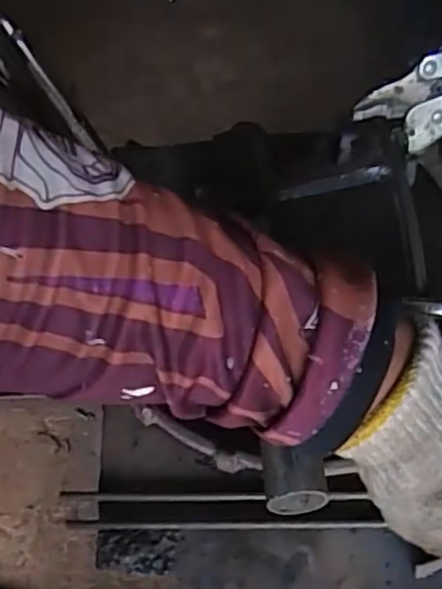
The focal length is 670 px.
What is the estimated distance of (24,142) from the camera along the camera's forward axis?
21.5 cm

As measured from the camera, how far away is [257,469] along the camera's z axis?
381 mm

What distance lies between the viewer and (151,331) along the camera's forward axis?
22.3 centimetres

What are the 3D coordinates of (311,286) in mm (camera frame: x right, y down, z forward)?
(34, -3, 247)

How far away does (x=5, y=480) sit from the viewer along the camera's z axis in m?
1.321

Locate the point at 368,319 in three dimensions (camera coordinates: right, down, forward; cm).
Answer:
(5.3, 0.9, 23.7)

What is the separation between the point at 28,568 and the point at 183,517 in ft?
3.164

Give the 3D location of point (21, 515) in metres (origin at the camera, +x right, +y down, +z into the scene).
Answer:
(-0.367, 0.413, 1.265)

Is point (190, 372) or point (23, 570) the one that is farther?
point (23, 570)

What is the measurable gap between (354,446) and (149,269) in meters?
0.105

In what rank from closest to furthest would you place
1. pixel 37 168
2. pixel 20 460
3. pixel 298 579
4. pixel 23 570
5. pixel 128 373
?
pixel 37 168 → pixel 128 373 → pixel 298 579 → pixel 23 570 → pixel 20 460

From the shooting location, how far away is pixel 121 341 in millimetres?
223

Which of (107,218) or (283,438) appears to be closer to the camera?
(107,218)

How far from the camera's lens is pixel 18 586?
1.179m

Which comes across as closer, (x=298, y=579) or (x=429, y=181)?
(x=298, y=579)

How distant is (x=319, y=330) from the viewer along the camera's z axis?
0.237 m

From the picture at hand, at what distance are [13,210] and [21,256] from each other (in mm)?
14

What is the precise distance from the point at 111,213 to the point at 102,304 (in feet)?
0.096

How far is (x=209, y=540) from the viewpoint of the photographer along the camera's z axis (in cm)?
35.9

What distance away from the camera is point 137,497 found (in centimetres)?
37.4

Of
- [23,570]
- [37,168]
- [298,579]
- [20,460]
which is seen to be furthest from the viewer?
[20,460]

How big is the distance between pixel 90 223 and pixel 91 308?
26 millimetres

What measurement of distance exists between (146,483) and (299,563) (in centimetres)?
9.7
